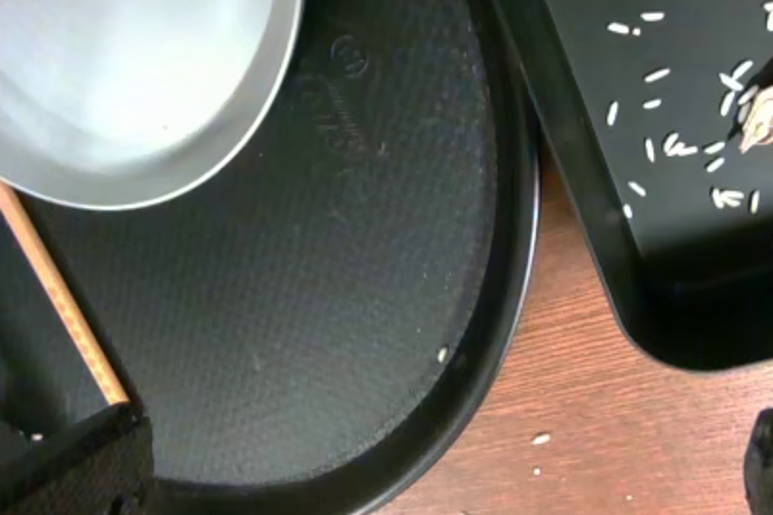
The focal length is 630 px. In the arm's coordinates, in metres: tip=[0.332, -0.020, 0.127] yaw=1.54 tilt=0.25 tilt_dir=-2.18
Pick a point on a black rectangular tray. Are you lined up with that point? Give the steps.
Black rectangular tray: pixel (644, 251)
Going straight down, the gripper lands at: (523, 216)
Error right in the image ~ 0.040 m
Error up in the image ~ -0.015 m
Image right, in the arm's axes = (cos(yaw), sin(yaw)) = (cos(1.54), sin(1.54)) = (0.031, 1.000)
Image up, in the arm's axes = (-sin(yaw), cos(yaw)) = (-1.000, 0.031)
Move = error right * image right + error up * image up = 0.040 * (0.031, 1.000) + (-0.015) * (-1.000, 0.031) = (0.016, 0.040) m
Target = tip + move = (0.332, -0.020) + (0.016, 0.040) = (0.348, 0.020) m
Length of the move = sqrt(0.016**2 + 0.040**2) = 0.043 m
Lined up (within 0.02 m)? 0.043 >= 0.02, so no
